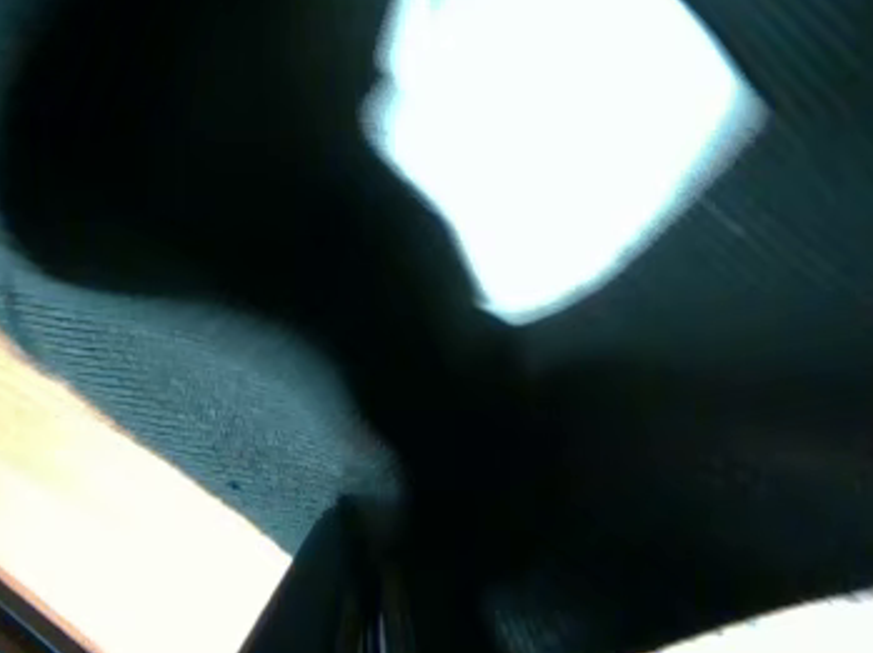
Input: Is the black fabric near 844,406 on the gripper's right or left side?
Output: right
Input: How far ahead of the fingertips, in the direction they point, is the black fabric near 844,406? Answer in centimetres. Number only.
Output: 1.1
